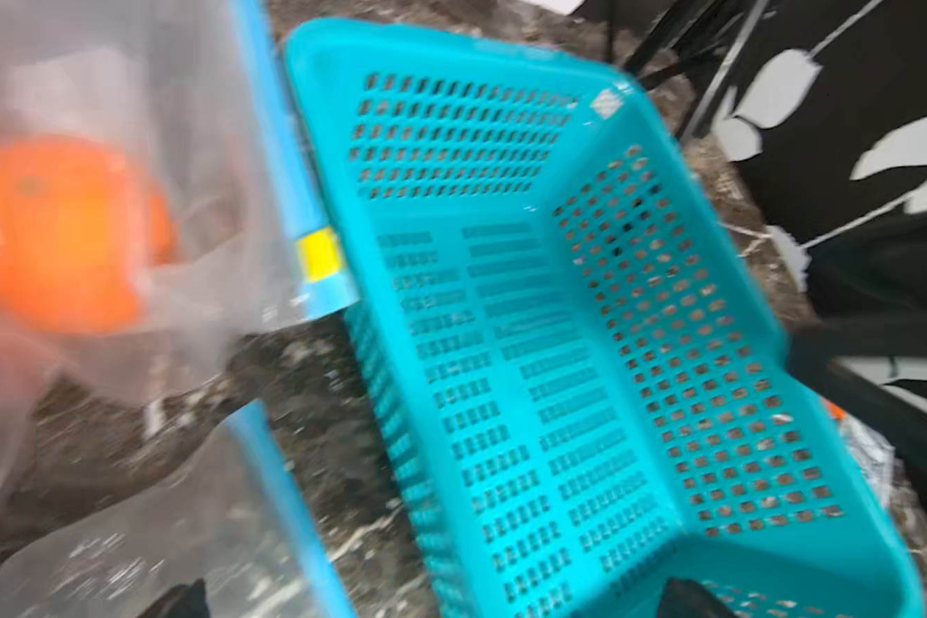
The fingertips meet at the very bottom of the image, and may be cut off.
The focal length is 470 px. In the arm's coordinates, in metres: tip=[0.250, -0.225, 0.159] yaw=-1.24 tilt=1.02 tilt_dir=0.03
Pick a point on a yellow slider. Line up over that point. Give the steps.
Yellow slider: pixel (318, 257)
Going straight down, the gripper lands at: (286, 602)
Offset right in the image ≈ -0.026 m (measured parallel to the ground, though from here the point appears right of the landing spot)
Offset up in the image ≈ 0.088 m
Image right, in the arm's axes = (cos(yaw), sin(yaw)) = (cos(-1.24), sin(-1.24)) = (0.325, -0.946)
Image up, in the arm's axes = (-sin(yaw), cos(yaw)) = (0.946, 0.325)
Move = offset right × image right + offset up × image up = -0.026 × (0.325, -0.946) + 0.088 × (0.946, 0.325) = (0.075, 0.053) m
Goal = tip + move = (0.250, -0.225) + (0.075, 0.053) = (0.325, -0.172) m
Distance to move = √(0.075² + 0.053²) = 0.092 m
Lined up to begin with (within 0.02 m)? 0.092 ≥ 0.02, so no
